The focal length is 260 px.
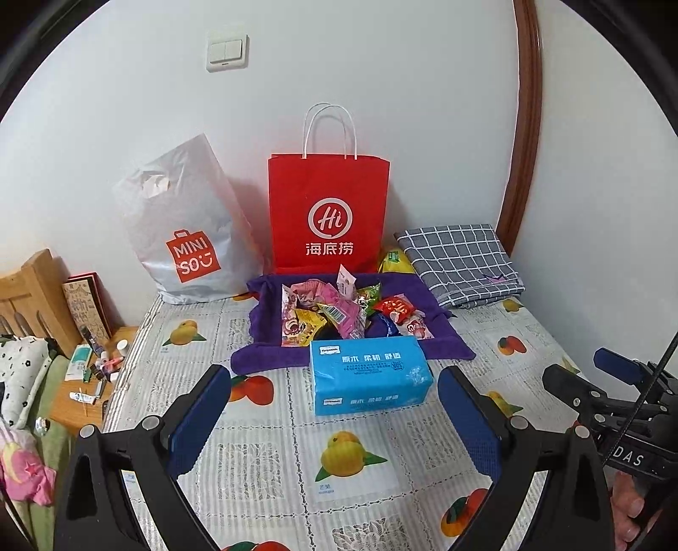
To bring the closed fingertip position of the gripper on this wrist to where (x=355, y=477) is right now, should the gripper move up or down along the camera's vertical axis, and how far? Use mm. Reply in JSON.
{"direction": "down", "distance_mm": 177}

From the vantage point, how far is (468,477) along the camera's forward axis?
23.7 centimetres

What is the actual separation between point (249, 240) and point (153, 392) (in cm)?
32.9

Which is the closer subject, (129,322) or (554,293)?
(554,293)

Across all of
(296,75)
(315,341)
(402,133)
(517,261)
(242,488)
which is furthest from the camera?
(517,261)

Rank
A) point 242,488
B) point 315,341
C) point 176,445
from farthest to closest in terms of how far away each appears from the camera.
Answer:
point 315,341 → point 242,488 → point 176,445

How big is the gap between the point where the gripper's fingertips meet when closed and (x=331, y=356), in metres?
0.205

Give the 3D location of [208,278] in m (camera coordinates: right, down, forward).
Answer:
(-0.240, -0.031, 0.455)

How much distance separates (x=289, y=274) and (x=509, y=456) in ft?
1.658

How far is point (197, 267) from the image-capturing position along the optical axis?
1.444 ft

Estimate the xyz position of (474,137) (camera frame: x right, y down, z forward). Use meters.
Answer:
(0.376, -0.421, 0.532)

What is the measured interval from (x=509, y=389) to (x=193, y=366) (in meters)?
0.527

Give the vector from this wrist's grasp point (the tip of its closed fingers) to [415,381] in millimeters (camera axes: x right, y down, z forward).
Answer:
(104, 76, 177)

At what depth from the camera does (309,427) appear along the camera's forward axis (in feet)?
0.996

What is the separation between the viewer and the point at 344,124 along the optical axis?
481mm

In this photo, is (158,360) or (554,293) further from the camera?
(554,293)

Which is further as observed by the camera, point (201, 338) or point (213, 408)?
point (201, 338)

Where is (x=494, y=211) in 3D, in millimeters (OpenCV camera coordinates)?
(499, -259, 674)

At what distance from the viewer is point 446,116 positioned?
1.617 ft

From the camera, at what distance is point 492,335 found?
0.457 m

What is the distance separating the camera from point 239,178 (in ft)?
1.660

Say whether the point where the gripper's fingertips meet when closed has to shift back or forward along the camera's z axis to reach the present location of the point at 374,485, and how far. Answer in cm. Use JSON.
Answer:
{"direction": "forward", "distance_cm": 10.9}

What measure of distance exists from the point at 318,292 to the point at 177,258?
27.9 cm

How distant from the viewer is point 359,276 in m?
0.547

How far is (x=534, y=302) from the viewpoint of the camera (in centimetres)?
62.8

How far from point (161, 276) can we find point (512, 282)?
831mm

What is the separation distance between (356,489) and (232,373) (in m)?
0.240
